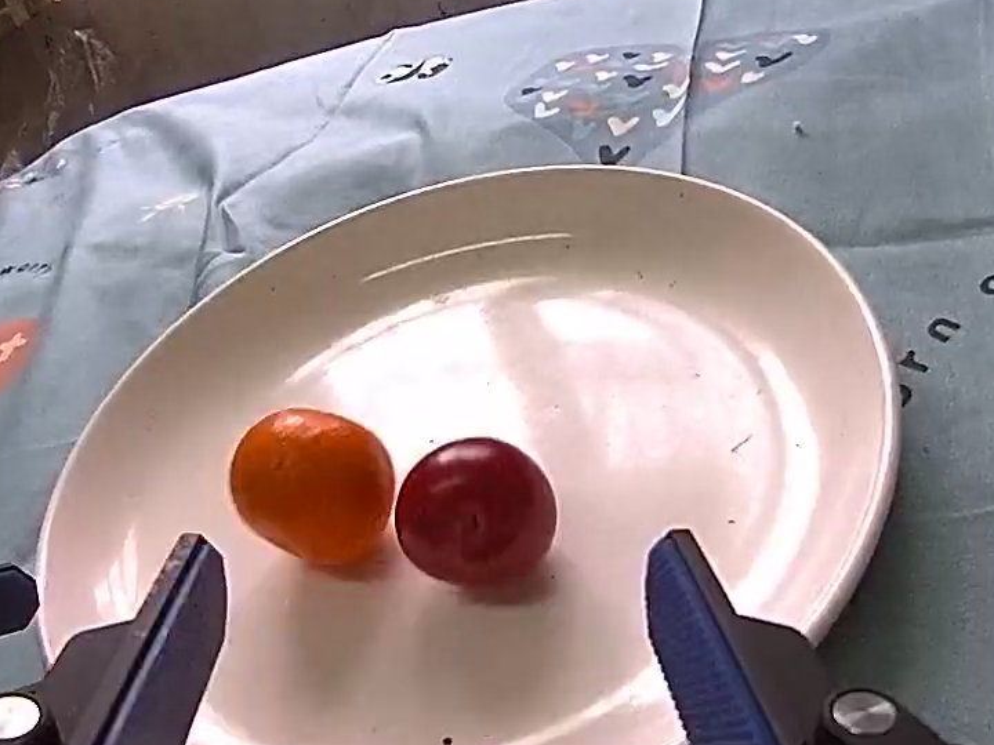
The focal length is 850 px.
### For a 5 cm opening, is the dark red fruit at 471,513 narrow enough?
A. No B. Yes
B. Yes

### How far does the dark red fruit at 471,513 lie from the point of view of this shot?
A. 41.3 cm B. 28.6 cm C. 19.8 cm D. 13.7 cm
C. 19.8 cm

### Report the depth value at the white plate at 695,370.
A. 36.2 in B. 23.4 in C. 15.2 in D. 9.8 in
D. 9.8 in

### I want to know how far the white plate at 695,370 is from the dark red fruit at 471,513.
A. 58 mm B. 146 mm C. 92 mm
C. 92 mm

